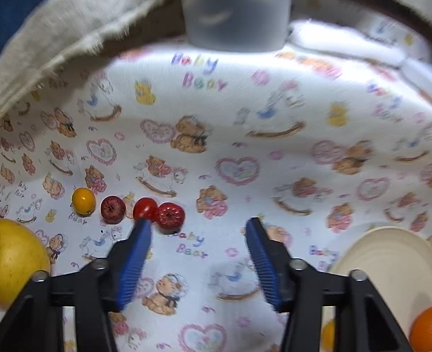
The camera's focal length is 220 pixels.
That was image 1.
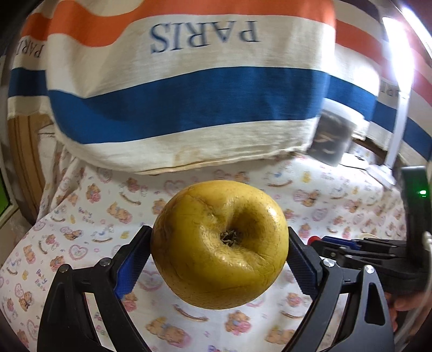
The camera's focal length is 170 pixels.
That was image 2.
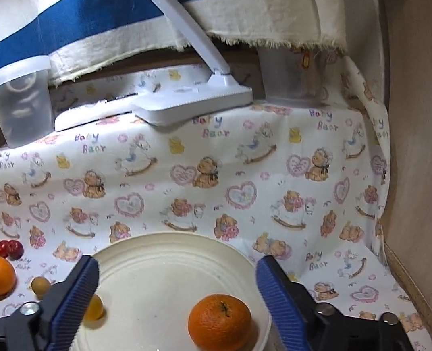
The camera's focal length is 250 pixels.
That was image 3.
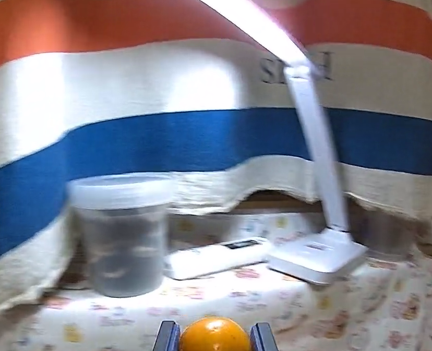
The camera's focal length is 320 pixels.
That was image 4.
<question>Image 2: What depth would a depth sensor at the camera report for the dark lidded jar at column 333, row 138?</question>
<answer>The camera is 0.217 meters from the dark lidded jar at column 333, row 138.</answer>
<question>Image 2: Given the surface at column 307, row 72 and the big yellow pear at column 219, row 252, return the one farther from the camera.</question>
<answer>The more distant is the surface at column 307, row 72.</answer>
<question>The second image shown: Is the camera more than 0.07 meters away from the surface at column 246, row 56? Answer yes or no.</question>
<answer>Yes</answer>
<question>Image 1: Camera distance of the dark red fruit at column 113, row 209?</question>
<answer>0.192 meters, roughly.</answer>
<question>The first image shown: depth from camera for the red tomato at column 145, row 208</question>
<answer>Somewhere near 0.194 meters.</answer>
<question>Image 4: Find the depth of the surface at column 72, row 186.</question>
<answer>I'd say 0.265 meters.</answer>
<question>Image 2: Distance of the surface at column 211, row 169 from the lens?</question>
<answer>Looks like 0.238 meters.</answer>
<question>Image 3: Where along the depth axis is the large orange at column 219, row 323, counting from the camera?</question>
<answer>The depth is 0.150 meters.</answer>
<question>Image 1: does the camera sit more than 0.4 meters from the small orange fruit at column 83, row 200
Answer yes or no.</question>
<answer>No</answer>
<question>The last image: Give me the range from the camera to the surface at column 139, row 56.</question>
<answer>I'd say 0.317 meters.</answer>
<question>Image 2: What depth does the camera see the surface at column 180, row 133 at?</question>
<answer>Looks like 0.171 meters.</answer>
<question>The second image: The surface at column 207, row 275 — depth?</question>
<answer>Maybe 0.069 meters.</answer>
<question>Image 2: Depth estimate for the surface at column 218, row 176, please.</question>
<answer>It's about 0.243 meters away.</answer>
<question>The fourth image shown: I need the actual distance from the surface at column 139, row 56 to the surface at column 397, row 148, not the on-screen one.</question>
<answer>~0.293 meters</answer>
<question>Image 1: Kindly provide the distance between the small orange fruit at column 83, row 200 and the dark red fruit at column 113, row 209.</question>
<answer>Around 0.037 meters, point to point.</answer>
